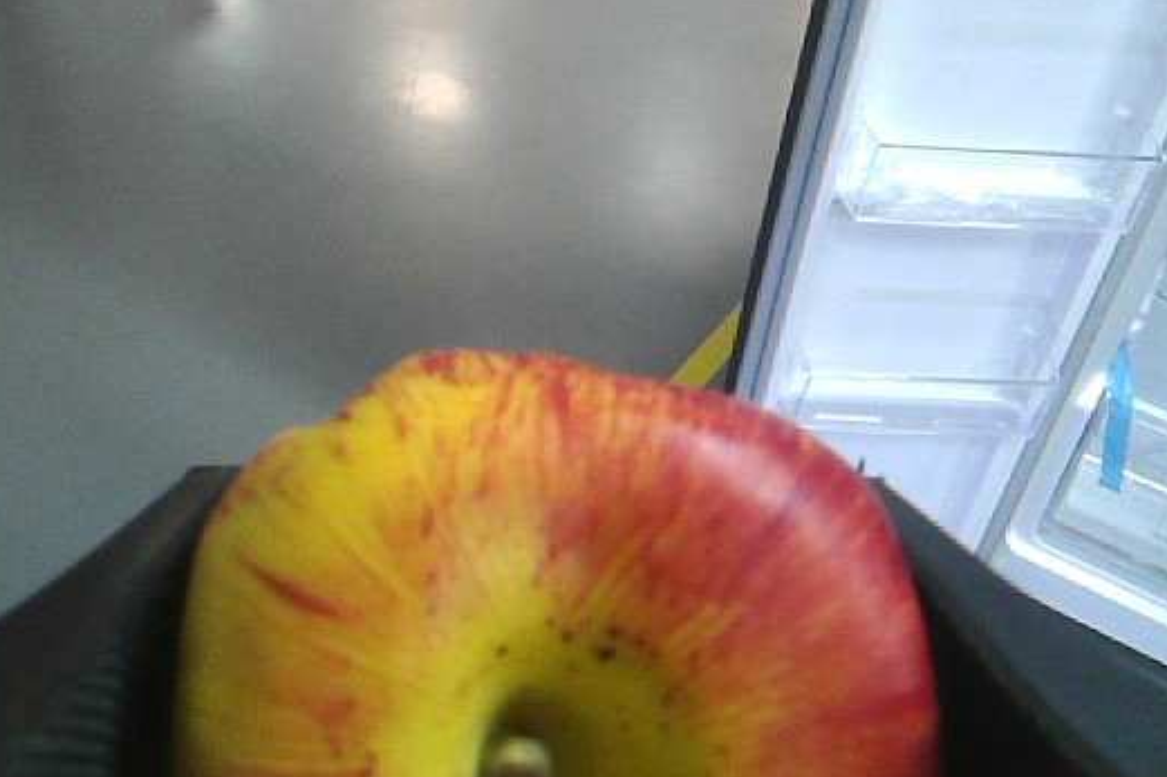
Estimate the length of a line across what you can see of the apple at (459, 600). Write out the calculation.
True span ≈ 5.9 cm
Endpoints: (189, 600), (915, 600)
Apparent span = 915 - 189 = 726 px
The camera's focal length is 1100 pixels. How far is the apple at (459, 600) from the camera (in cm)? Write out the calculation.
Distance = focal length × true span / apparent span = 1100 × 5.9 / 726 = 8.9 cm
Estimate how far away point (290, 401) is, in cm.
175.6
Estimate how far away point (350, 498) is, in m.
0.087
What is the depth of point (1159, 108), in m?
1.018
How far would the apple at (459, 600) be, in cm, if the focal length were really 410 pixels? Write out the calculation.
Distance = focal length × true span / apparent span = 410 × 5.9 / 726 = 3.3 cm
